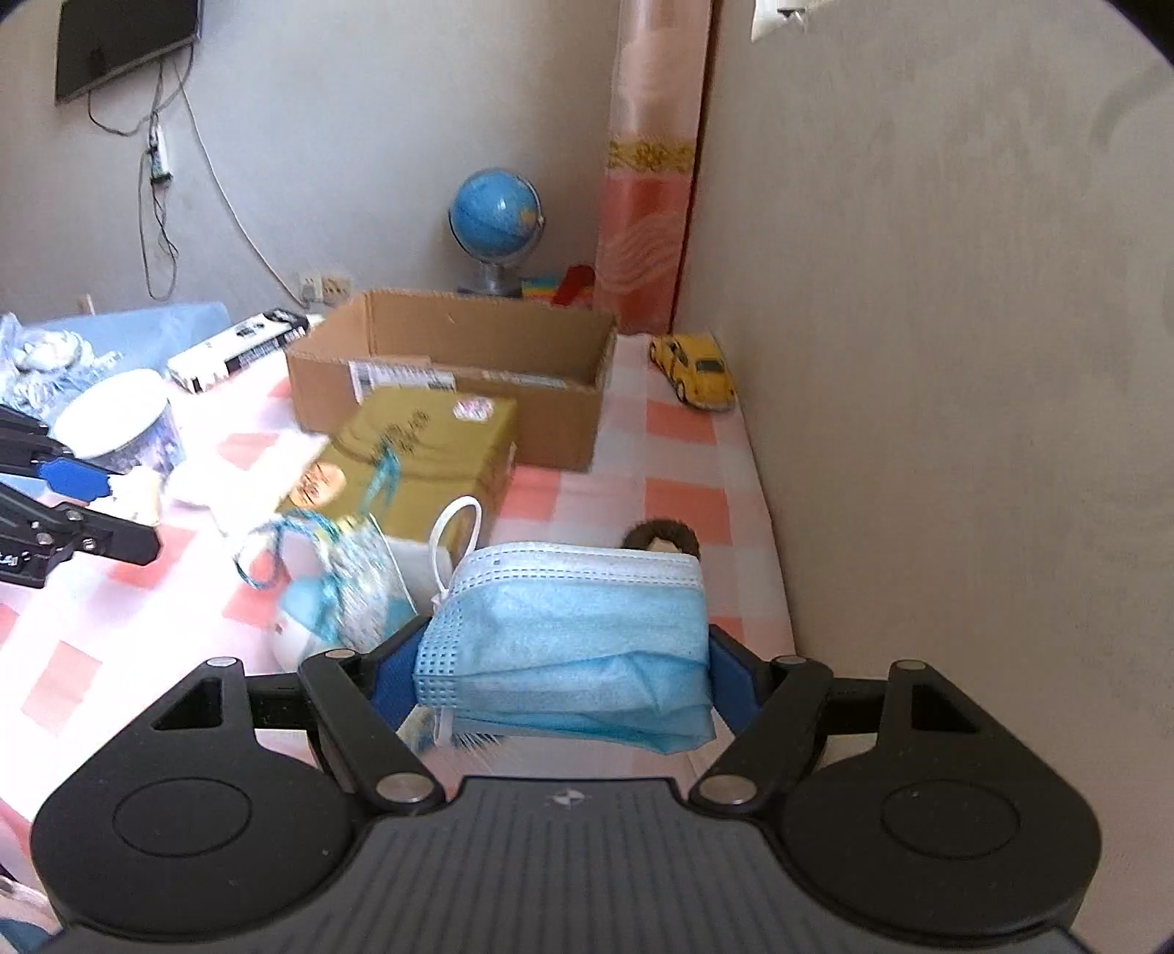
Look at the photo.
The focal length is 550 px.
Prompt: Hey, how wide's the yellow toy car? Answer in a sentence.
Response: The physical width of the yellow toy car comes out to 5.3 cm.

Prompt: Tell me the distance between the camera and the yellow toy car. Answer in a sentence.
Response: The yellow toy car lies at roughly 44.4 cm from the camera.

